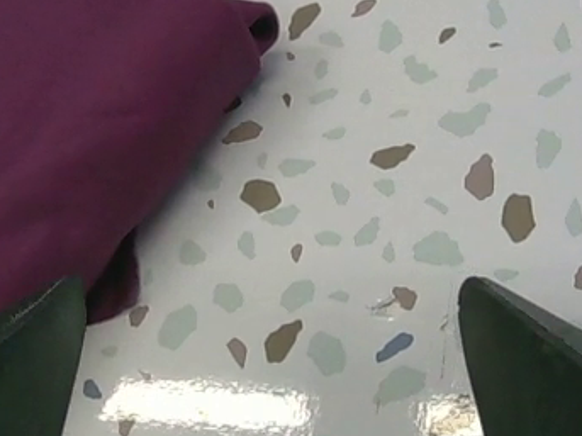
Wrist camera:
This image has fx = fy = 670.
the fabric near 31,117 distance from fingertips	19.1 centimeters
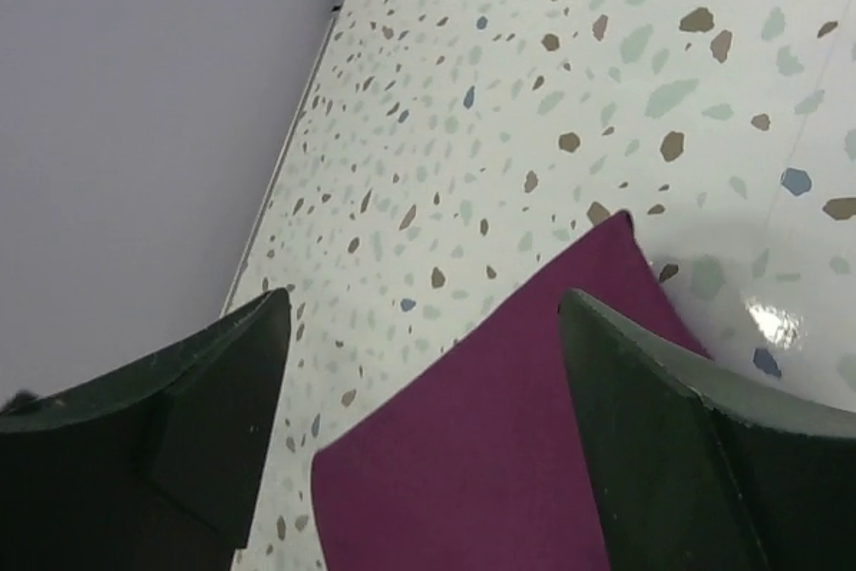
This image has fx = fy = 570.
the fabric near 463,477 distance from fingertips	19.5 centimeters
